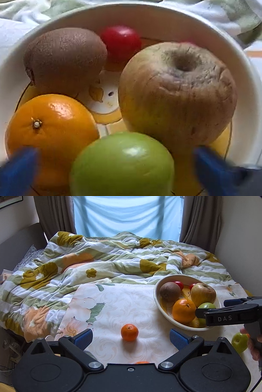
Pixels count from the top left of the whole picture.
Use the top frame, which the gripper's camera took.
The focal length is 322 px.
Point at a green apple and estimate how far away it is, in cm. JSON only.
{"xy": [123, 182], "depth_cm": 14.3}
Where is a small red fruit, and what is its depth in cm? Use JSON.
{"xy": [121, 43], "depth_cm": 25.1}
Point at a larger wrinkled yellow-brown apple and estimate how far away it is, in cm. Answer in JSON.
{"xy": [180, 94], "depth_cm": 16.5}
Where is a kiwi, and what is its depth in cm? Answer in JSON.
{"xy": [66, 60], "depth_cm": 22.8}
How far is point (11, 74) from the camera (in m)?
0.244
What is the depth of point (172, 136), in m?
0.170
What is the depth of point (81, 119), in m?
0.184
